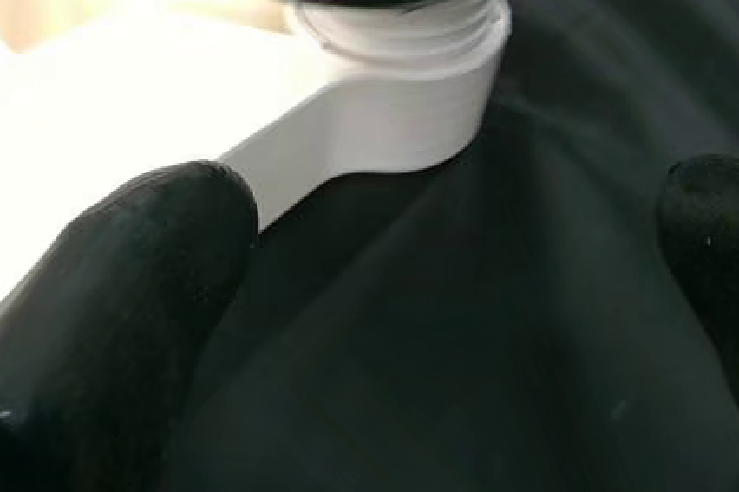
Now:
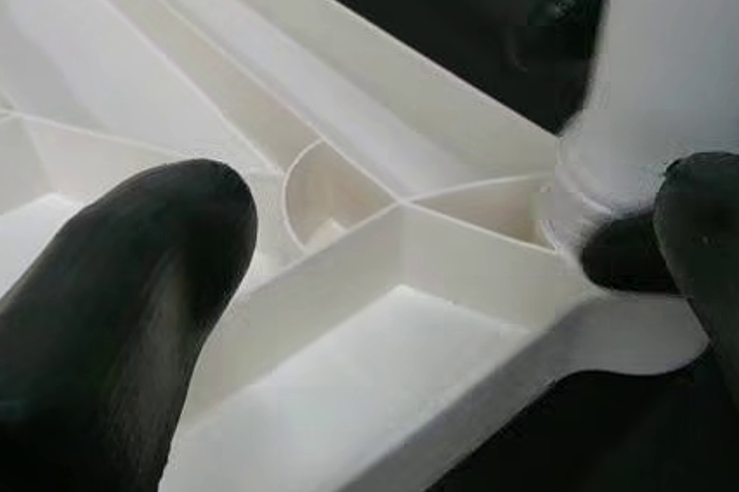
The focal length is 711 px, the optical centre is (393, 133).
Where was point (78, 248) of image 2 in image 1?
on the gripper
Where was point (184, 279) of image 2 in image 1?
on the gripper
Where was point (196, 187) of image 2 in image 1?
on the gripper
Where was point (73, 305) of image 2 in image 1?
on the gripper
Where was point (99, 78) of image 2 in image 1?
out of view
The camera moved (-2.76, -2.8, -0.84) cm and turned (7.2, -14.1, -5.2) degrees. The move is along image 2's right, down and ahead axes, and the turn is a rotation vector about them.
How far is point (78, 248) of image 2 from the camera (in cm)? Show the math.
Match in image 1: it moves with the camera, so can't triangulate
Depth by eye ≈ 6.9 cm
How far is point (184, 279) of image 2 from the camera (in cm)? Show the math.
Match in image 1: it moves with the camera, so can't triangulate
Depth by eye ≈ 7.6 cm
